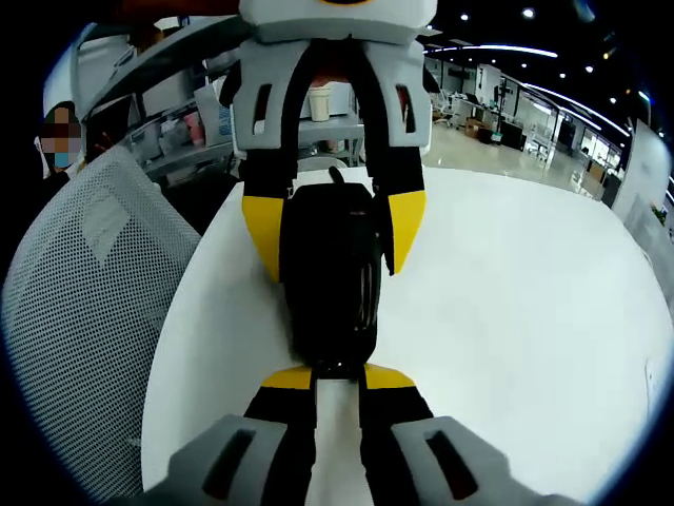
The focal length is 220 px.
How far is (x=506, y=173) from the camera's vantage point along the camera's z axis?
221.7 cm

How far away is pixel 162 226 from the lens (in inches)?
7.42

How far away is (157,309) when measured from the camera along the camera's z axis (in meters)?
0.167

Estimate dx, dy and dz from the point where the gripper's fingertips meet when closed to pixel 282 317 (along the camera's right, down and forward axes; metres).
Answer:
(-0.045, -0.022, 0.025)

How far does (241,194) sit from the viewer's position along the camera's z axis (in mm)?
283

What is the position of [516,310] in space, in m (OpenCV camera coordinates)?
(0.145, 0.041, 0.138)

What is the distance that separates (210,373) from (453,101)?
5400mm

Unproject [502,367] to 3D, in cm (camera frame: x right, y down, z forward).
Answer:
(11.1, 7.3, 10.9)

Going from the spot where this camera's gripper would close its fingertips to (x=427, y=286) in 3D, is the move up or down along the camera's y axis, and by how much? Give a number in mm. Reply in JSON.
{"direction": "up", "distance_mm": 42}

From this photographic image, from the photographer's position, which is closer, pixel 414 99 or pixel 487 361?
pixel 414 99

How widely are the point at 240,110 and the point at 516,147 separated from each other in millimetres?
5270

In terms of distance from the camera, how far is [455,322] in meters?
0.139

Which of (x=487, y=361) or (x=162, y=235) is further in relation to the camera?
(x=162, y=235)

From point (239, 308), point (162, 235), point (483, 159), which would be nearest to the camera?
point (239, 308)

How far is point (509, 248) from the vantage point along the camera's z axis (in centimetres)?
18.7

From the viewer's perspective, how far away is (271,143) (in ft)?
0.294

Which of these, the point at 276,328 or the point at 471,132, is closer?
the point at 276,328

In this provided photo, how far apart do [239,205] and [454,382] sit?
0.965 ft

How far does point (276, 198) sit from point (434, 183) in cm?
25.3

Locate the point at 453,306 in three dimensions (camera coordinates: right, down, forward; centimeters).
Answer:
(8.4, 3.4, 14.8)

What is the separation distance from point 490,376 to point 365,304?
10.5 centimetres

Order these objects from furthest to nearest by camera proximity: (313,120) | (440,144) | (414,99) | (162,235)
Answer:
(440,144), (313,120), (162,235), (414,99)

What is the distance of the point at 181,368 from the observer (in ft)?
0.387

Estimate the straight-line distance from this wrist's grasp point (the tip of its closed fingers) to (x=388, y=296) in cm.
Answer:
5.8

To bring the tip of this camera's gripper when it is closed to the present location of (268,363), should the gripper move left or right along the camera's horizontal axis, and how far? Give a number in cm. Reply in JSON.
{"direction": "left", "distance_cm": 5.0}

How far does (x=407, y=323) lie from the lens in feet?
0.468

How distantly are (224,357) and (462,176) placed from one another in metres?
0.384
